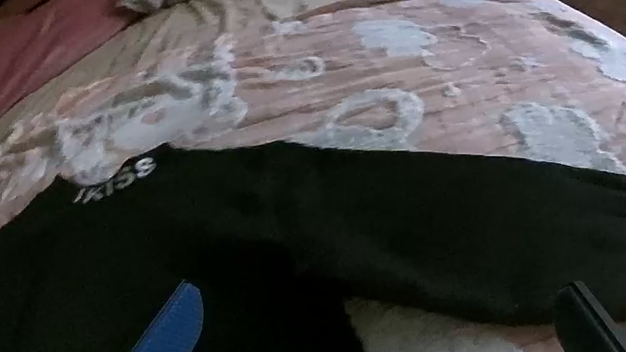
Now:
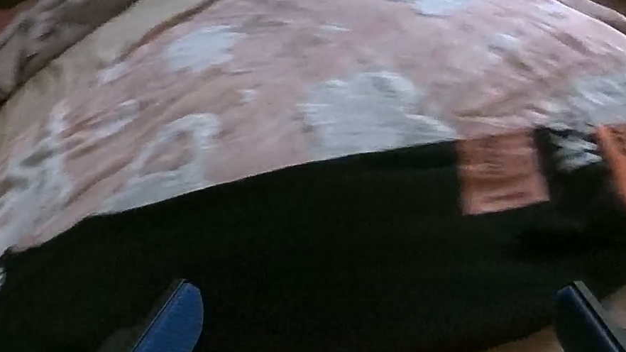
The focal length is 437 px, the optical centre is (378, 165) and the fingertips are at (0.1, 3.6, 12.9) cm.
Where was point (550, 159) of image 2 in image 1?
out of view
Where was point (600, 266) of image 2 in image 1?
out of view
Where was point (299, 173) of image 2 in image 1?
[512, 164]
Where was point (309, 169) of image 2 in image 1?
[521, 164]
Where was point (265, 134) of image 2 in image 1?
[473, 126]
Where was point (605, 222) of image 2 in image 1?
out of view
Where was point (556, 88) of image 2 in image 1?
out of view
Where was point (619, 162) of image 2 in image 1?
out of view
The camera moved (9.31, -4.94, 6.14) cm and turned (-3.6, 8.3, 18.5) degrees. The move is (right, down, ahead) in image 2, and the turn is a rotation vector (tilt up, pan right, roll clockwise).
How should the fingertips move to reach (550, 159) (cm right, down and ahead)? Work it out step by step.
Same point in image 1: out of view, so can't triangulate
Depth by eye ≈ 21.6 cm
Right of the camera ≈ 9.0 cm
Down from the camera ≈ -0.3 cm
From the fingertips = (right, down, depth) - fingertips = (9.0, -0.3, 21.6) - (0.1, 3.6, 12.9) = (8.9, -3.9, 8.7) cm
Between the fingers? no
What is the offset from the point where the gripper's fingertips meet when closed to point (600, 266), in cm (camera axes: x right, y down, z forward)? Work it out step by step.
Same point in image 1: out of view, so can't triangulate
Depth by eye ≈ 16.5 cm
Right of the camera ≈ 9.4 cm
Down from the camera ≈ 4.3 cm
From the fingertips = (right, down, depth) - fingertips = (9.4, 4.3, 16.5) - (0.1, 3.6, 12.9) = (9.3, 0.7, 3.6) cm
Between the fingers? no
